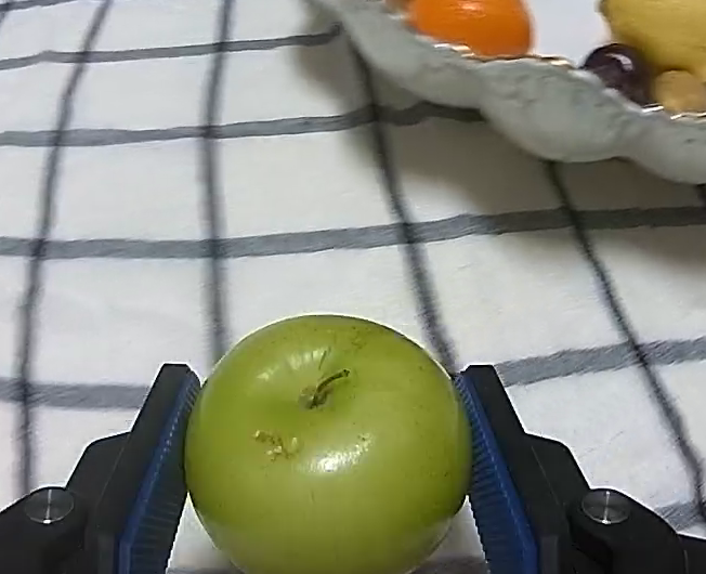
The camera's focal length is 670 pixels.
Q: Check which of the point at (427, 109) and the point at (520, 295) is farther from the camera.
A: The point at (427, 109)
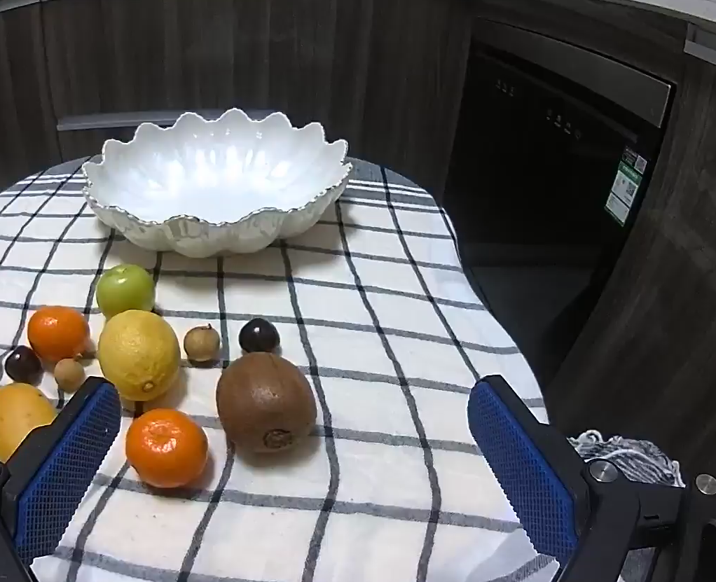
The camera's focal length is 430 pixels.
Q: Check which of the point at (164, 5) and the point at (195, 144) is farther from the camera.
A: The point at (164, 5)
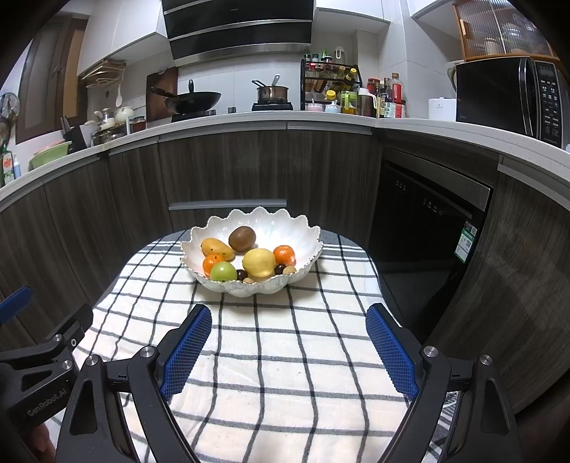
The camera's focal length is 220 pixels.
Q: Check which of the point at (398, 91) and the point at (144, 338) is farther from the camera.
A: The point at (398, 91)
